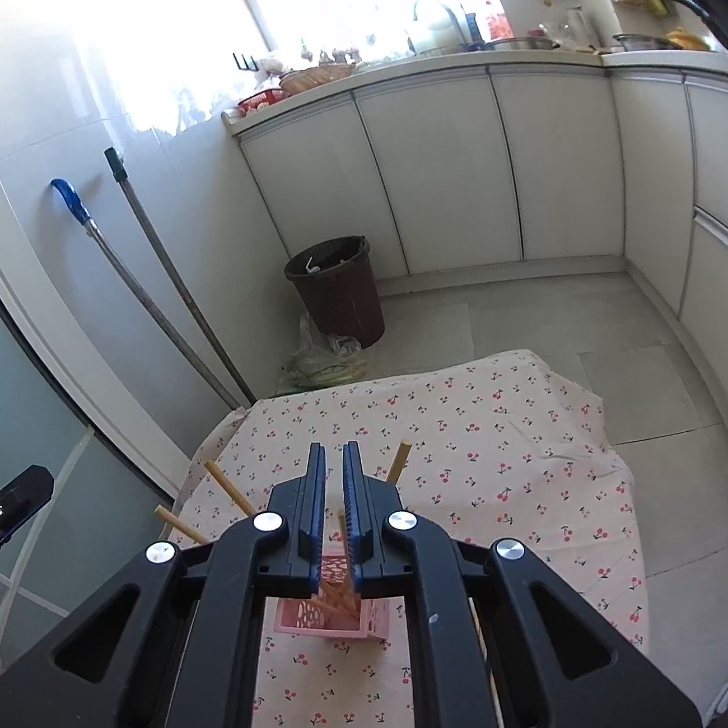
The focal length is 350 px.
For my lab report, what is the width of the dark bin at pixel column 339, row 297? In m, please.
0.212 m

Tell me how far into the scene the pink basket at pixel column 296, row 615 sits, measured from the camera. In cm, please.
24.2 cm

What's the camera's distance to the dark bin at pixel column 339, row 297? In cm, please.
93.4 cm

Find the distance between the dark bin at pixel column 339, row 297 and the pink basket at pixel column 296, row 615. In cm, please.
80.7 cm

